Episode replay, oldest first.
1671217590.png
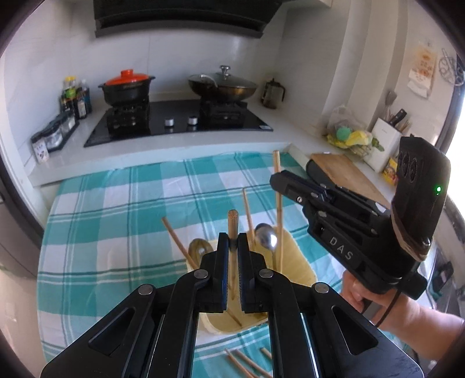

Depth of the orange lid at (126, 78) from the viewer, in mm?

500 millimeters

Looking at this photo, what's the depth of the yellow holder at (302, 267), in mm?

236 millimeters

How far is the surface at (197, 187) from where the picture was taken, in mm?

484 millimeters

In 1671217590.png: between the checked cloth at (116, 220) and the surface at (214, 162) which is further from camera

the surface at (214, 162)

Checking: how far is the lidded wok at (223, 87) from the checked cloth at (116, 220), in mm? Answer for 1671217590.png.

572 millimeters

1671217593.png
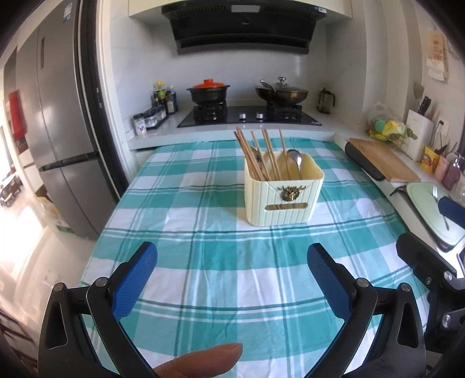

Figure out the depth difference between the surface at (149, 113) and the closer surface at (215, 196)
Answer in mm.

327 millimeters

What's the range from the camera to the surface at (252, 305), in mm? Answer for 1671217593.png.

260 millimeters

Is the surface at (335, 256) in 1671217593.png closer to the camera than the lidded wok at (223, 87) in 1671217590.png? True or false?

true

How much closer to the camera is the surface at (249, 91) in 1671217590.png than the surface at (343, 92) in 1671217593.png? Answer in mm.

190 millimeters

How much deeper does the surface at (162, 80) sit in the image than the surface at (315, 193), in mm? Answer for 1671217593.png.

705 millimeters

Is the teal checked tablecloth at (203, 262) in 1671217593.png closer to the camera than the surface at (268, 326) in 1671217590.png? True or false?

false

